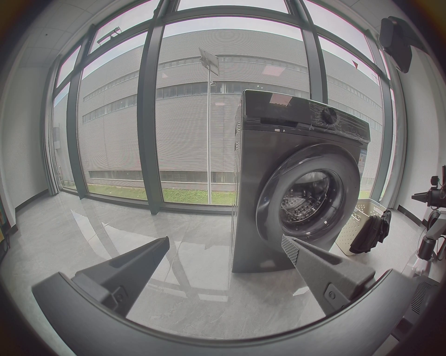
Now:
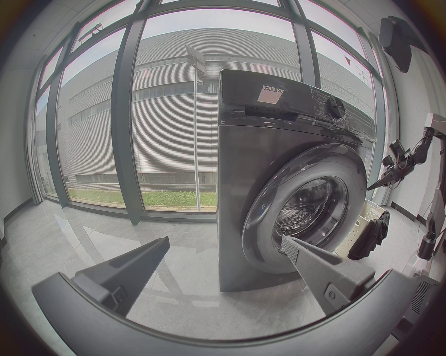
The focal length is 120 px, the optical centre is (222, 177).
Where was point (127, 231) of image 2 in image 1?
[146, 220]
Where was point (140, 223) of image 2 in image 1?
[159, 213]
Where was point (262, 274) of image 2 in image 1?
[270, 254]
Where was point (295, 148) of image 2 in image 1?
[295, 147]
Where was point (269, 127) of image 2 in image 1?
[277, 132]
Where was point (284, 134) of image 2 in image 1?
[288, 137]
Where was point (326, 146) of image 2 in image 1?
[320, 145]
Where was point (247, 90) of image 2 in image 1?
[262, 106]
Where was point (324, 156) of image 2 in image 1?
[318, 153]
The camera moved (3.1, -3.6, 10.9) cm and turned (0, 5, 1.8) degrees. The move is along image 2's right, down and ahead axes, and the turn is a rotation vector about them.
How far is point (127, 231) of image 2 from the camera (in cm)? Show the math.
In image 1: (146, 220)
Lens distortion: too large to triangulate
Depth by eye ≈ 79.2 cm
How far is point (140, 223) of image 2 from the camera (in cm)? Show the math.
In image 1: (159, 213)
Lens distortion: too large to triangulate
Depth by eye ≈ 91.0 cm
